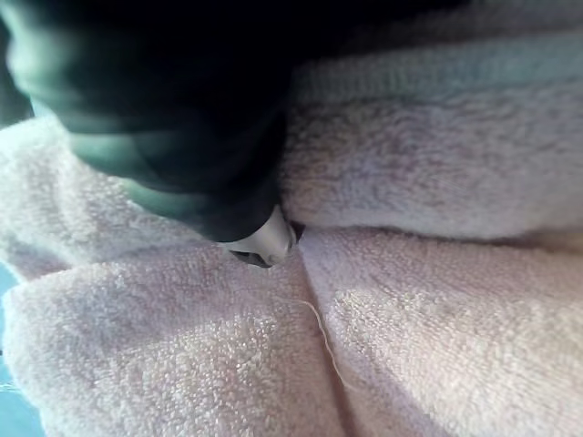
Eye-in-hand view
Tell me which of pixel (275, 106) and pixel (398, 290) sits nearer to the lens. Tell me briefly.
Closer: pixel (275, 106)
Distance of pixel (274, 320) relative to pixel (45, 119)? Tell me briefly.
~0.101m
Distance of pixel (358, 177) from the lens? Tell me briefly.
0.086m, roughly.
Tell me which of pixel (138, 188) and pixel (274, 320) sits nearer to the lens. Answer in a sentence.
It looks like pixel (138, 188) is nearer.
Please tell me the depth of pixel (533, 84) as seen from the camera. Tell me briefly.
Looks like 0.063m.
Depth to pixel (45, 119), please. Answer in a sentence.
The camera is 0.087m from pixel (45, 119).
